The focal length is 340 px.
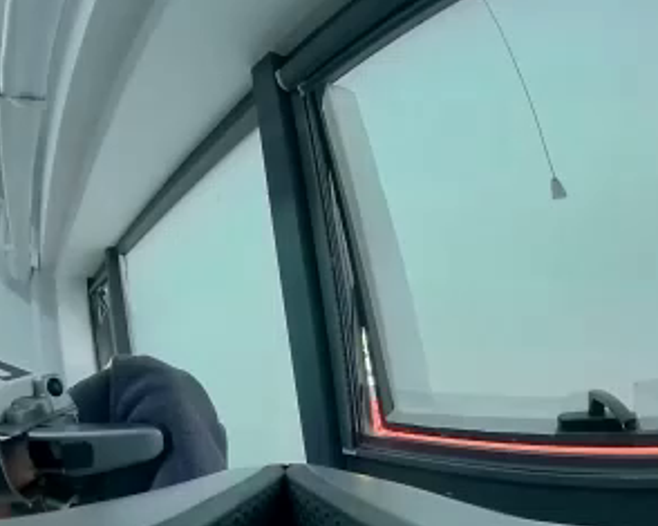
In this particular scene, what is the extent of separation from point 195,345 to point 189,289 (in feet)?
0.73

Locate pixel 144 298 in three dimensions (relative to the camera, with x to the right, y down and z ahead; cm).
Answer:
(-97.0, 17.3, 161.9)

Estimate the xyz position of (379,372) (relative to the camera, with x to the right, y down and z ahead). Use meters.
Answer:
(0.106, 0.224, 0.671)

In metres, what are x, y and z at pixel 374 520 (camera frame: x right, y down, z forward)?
(0.012, 0.059, 0.065)

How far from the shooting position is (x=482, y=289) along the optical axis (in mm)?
571

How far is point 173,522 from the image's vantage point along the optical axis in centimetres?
5.9

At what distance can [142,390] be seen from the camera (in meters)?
0.21

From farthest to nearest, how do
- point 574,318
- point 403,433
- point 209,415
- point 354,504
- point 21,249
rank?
point 21,249, point 403,433, point 574,318, point 209,415, point 354,504

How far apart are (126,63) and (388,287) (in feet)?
2.64

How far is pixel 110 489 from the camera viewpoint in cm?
18.5

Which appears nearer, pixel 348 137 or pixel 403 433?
pixel 403 433

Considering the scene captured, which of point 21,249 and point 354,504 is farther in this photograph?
point 21,249

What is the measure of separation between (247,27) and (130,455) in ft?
2.62

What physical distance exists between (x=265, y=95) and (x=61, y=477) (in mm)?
787

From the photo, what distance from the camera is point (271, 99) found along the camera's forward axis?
0.73 metres

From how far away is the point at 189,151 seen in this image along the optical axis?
108.7 centimetres

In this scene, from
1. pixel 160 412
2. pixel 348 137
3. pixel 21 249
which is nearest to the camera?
pixel 160 412

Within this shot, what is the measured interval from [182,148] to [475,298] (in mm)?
999

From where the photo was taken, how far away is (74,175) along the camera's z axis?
42.83 inches

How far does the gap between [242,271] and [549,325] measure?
31.81 inches

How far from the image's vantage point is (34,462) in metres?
0.17

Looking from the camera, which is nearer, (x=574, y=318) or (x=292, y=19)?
(x=574, y=318)

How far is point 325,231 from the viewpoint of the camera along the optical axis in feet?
2.17
